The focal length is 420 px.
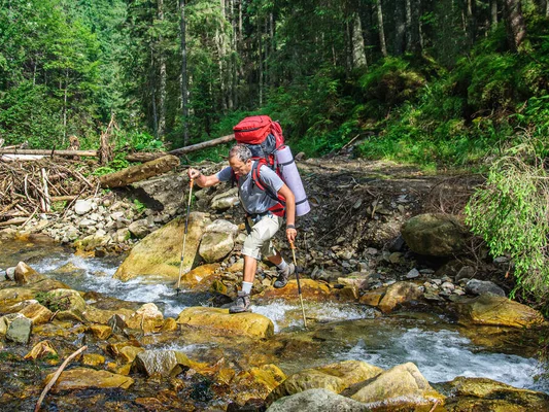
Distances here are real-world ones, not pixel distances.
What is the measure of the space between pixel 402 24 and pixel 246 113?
1060cm

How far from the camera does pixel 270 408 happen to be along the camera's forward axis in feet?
10.1

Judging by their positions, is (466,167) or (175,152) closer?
(466,167)

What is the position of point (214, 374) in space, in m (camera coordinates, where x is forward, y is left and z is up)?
(4.10, 0.58, -1.65)

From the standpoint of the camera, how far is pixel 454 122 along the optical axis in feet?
39.4

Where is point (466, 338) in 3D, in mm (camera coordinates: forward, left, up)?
(5016, -2322, -1603)

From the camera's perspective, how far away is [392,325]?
5511mm

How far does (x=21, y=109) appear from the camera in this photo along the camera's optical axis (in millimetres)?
29601

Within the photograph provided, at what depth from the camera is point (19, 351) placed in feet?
14.5

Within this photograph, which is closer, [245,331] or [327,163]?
[245,331]

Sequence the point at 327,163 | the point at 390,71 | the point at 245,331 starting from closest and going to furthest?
the point at 245,331
the point at 327,163
the point at 390,71

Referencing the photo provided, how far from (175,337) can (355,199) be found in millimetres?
5102

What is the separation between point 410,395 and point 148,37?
108 feet

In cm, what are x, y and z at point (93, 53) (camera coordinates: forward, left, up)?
(4751, 2045, 1727)

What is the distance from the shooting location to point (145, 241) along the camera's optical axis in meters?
9.08

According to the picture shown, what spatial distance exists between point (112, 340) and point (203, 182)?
7.67ft

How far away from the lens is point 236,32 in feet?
130

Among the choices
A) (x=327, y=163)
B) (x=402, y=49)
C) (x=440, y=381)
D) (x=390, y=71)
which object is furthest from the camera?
(x=402, y=49)

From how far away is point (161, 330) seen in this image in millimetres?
5297

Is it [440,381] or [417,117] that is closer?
[440,381]

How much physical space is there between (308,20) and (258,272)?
16790 millimetres

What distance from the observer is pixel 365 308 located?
20.2ft

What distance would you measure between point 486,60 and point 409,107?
3.24 m
